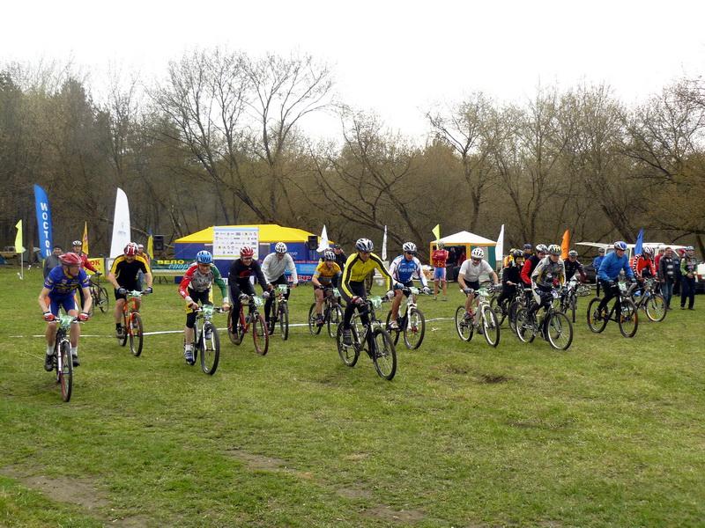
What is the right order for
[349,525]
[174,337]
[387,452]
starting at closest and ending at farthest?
[349,525], [387,452], [174,337]

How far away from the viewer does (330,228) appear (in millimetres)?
50250

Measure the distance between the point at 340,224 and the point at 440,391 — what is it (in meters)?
42.1

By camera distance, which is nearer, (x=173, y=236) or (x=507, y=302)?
(x=507, y=302)

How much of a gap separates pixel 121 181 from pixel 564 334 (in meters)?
45.2

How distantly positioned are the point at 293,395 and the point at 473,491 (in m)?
3.76

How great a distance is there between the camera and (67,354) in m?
8.34

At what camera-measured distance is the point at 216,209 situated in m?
56.6

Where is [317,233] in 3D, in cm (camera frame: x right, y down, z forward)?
(-252, -220, 4969)

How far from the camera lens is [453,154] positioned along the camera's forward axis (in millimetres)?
48531

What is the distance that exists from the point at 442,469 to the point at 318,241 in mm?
29567

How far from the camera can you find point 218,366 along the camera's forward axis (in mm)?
10367

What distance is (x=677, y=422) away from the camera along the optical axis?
730 cm

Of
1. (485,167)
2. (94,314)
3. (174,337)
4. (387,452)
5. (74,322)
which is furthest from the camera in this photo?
(485,167)

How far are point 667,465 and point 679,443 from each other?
808 mm

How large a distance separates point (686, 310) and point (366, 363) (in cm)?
1330

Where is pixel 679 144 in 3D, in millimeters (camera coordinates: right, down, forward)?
(17835, -6523, 37469)

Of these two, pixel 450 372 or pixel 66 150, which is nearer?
pixel 450 372

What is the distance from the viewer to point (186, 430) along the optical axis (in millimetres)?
6949

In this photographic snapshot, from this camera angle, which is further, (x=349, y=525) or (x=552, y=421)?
(x=552, y=421)

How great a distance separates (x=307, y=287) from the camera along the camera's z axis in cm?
3089

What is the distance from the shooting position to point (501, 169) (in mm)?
43969

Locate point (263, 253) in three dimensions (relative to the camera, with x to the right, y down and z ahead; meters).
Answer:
(-4.65, -0.58, 36.00)
